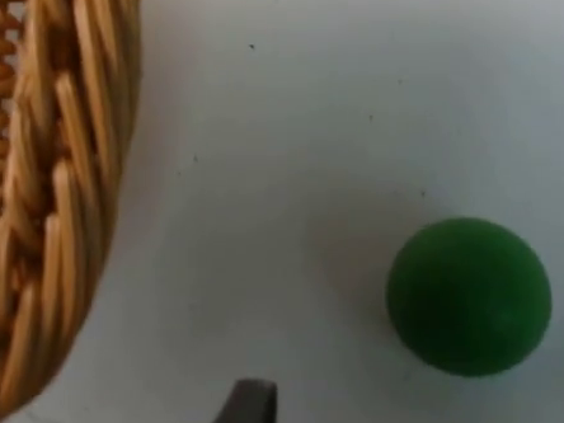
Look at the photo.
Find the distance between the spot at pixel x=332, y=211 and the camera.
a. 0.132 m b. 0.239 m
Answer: b
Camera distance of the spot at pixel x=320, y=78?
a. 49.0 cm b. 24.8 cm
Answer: b
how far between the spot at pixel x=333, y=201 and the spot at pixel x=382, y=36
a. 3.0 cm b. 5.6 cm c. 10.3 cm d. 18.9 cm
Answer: b
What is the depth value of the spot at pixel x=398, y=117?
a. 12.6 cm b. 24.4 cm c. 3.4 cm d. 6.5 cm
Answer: b
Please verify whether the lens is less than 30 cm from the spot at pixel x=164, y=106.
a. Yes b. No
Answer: a
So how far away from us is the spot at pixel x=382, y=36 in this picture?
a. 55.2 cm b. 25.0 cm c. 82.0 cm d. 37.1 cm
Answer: b
